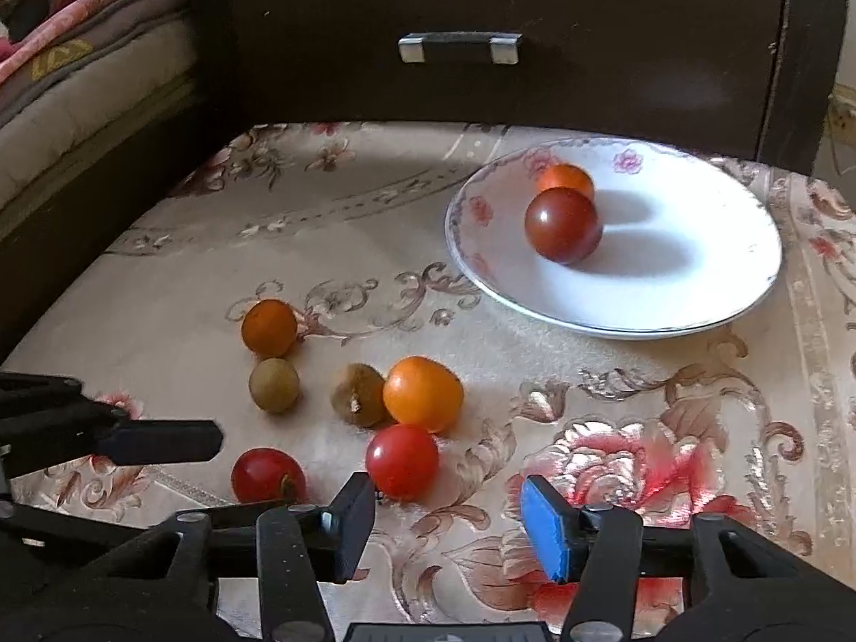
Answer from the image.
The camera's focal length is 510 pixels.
Between the dark red round fruit at pixel (x=564, y=230) and the brown fruit at pixel (x=359, y=391), which one is actually smaller?
brown fruit
Quick one: in the image, is the dark red round fruit at pixel (x=564, y=230) right of the brown fruit at pixel (x=359, y=391) or left of it?
right
The white flowered plate at pixel (x=689, y=249) is the destination. Which way should the brown fruit at pixel (x=359, y=391) be pushed: left or right?
right
For reaching the white flowered plate at pixel (x=689, y=249), does the brown fruit at pixel (x=359, y=391) go up or down in the picture?
up
Up or down in the image: which way must the dark red round fruit at pixel (x=564, y=230) move to reach the brown fruit at pixel (x=359, y=391)?
down
